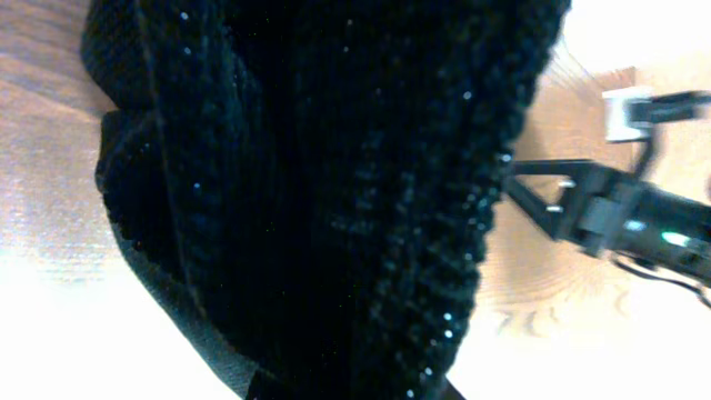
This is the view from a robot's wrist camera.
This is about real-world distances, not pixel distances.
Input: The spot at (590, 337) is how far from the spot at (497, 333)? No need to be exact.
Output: roughly 356 mm
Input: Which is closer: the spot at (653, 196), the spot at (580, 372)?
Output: The spot at (653, 196), by the look of it.
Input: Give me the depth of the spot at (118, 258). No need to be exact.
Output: I'd say 228 mm.
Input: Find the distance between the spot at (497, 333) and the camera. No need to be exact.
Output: The spot at (497, 333) sits about 505 mm away.
